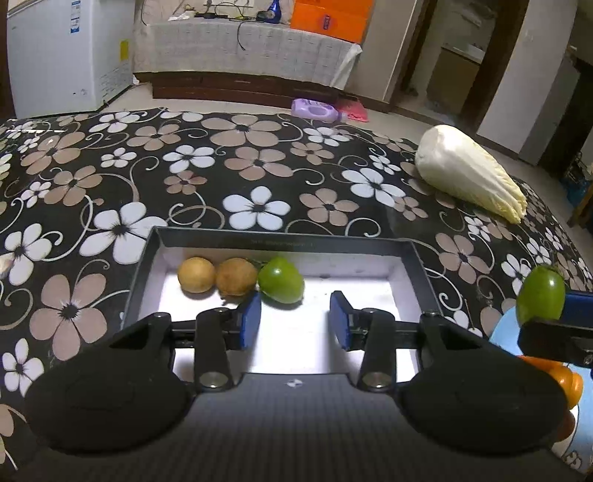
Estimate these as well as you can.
What depth does the camera see pixel column 331, row 243 at in millimetres?
Answer:
Along the camera's viewing axis, pixel column 331, row 243 is 175 mm out.
How far into the scene is pixel column 209, row 260, counting from the camera in millimetres?
Answer:
Pixel column 209, row 260 appears at a camera distance of 170 mm.
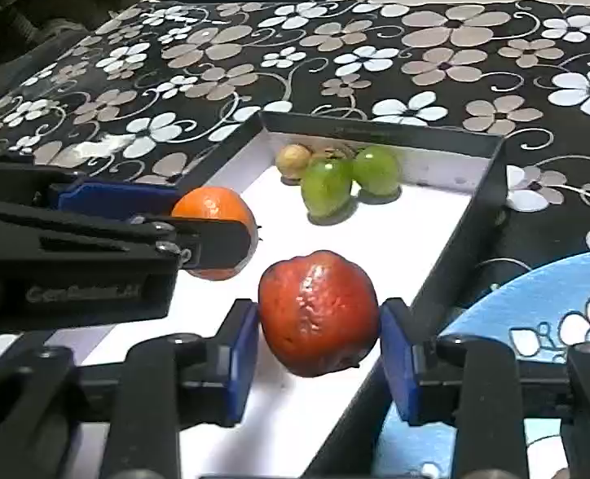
What depth does the camera see pixel column 16, row 193 at in millimetres?
Answer:
Along the camera's viewing axis, pixel column 16, row 193 is 211 mm out.
How far into the scene is pixel column 219, row 102, counting from the camera in millimetres?
Answer:
Pixel column 219, row 102 appears at a camera distance of 521 mm.
